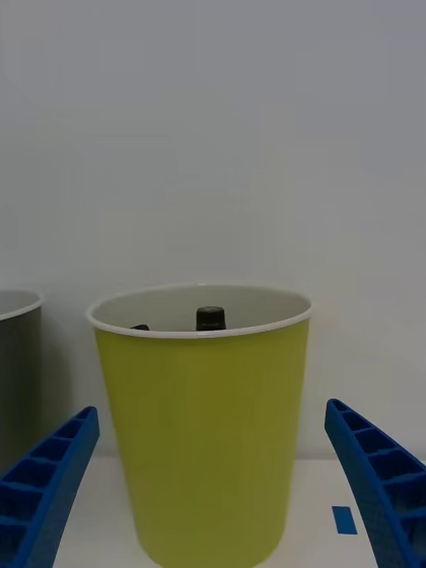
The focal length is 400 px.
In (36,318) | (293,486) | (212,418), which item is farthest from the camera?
(293,486)

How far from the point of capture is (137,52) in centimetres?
42.4

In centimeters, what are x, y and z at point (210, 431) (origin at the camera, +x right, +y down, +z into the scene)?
(-0.2, 11.2, 29.6)

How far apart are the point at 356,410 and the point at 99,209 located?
0.394m

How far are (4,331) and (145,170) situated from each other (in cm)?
22.1

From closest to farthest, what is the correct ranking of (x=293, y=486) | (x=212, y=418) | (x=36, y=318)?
(x=212, y=418) → (x=36, y=318) → (x=293, y=486)

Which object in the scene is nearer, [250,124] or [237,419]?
[237,419]

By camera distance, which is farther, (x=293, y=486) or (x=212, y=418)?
(x=293, y=486)

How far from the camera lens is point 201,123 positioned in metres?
0.435

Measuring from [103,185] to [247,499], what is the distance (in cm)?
35.1

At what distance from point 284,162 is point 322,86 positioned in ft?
0.280

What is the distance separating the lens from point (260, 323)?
1.381ft

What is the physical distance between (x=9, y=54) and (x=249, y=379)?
422 millimetres

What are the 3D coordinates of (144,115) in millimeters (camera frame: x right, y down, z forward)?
(-74, -182, 435)

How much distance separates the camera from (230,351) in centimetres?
27.7

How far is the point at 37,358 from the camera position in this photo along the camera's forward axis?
40.6 centimetres

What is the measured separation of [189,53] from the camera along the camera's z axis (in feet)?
1.387

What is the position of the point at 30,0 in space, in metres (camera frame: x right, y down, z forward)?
(-0.188, -0.293, 0.419)

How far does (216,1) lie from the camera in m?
0.411

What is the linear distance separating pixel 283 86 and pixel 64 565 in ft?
1.695

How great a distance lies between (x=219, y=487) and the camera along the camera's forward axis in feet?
1.021

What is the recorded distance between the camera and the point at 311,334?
47.4cm
